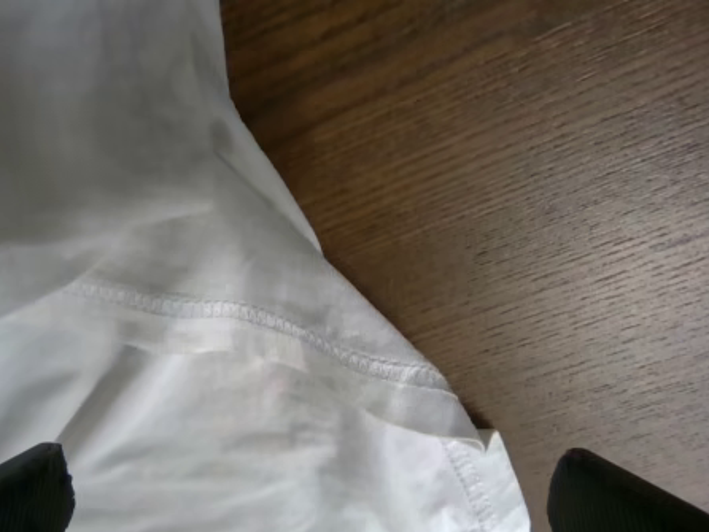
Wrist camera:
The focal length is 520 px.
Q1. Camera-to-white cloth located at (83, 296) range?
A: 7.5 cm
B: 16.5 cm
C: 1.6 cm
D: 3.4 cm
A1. B: 16.5 cm

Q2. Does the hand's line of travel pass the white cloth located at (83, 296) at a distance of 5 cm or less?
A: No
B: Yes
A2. A: No

